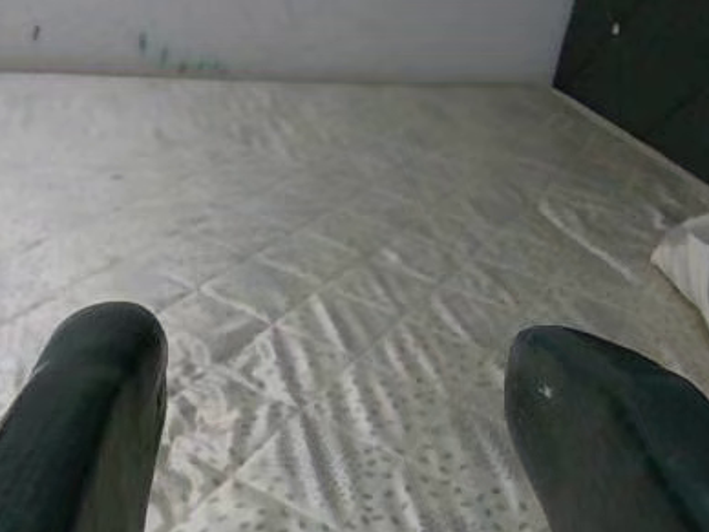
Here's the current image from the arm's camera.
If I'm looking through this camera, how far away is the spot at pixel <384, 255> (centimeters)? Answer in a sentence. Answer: Seen from the camera, the spot at pixel <384, 255> lies at a depth of 89.7 cm.
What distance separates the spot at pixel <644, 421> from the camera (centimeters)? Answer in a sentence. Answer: The z-distance from the camera to the spot at pixel <644, 421> is 7.5 cm.
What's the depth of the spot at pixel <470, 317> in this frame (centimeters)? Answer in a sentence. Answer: Along the camera's viewing axis, the spot at pixel <470, 317> is 80.4 cm out.
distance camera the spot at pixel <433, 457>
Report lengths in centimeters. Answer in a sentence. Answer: As far as I can tell, the spot at pixel <433, 457> is 60.7 cm from the camera.
